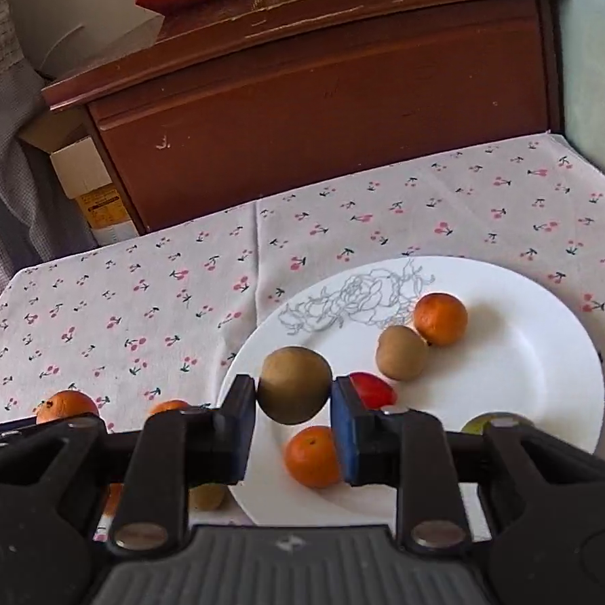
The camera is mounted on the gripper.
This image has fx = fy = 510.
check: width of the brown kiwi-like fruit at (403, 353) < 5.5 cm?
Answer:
Yes
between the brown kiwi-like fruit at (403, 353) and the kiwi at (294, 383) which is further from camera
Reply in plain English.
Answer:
The brown kiwi-like fruit, I'd say.
